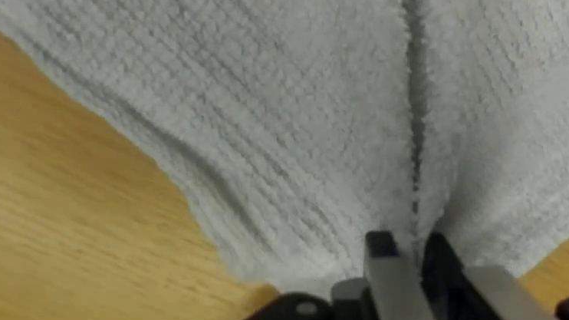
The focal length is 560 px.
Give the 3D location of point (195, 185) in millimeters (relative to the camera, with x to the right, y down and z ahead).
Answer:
(-28, 8, 181)

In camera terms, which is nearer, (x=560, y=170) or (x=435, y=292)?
(x=435, y=292)

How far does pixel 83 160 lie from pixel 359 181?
0.090m

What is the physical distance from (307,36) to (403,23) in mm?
28

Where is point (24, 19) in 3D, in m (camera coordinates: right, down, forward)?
(-0.073, -0.039, 0.164)

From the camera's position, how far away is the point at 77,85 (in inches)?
6.77

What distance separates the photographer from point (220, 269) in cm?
19.9

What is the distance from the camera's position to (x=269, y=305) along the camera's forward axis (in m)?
0.119

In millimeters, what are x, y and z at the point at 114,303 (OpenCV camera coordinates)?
(-62, 52, 205)

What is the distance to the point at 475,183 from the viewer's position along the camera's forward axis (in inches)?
6.84

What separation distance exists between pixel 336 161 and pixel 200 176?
4.4 cm

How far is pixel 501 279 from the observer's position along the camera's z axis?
0.127m

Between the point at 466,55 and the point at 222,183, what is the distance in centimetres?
8.4

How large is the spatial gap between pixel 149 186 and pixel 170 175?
0.47 inches

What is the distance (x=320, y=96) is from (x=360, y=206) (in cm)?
3.8

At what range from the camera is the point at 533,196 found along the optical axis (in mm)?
178

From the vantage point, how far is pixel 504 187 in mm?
175

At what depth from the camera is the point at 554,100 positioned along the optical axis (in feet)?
0.556

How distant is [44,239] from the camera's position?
19.7cm

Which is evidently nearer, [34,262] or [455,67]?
[455,67]
